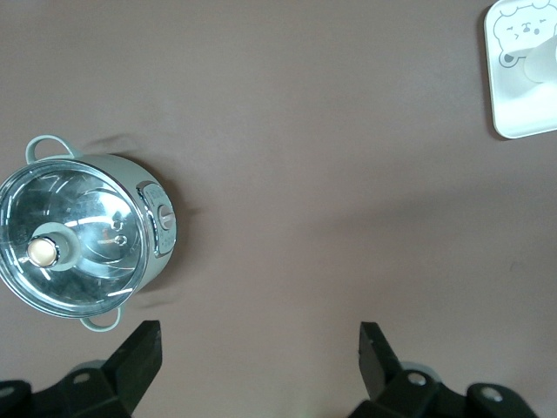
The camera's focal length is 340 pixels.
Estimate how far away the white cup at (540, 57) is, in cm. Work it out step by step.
Real size ≈ 5.8 cm
Edge pixels: (540, 44), (540, 82)
Size in pixels = 82 - 44 = 38 px
Distance = focal length · real size / size in pixels = 340 · 5.8 / 38 = 51.9 cm
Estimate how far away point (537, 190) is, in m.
0.59
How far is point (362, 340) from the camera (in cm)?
14.8
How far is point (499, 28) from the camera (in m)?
0.55
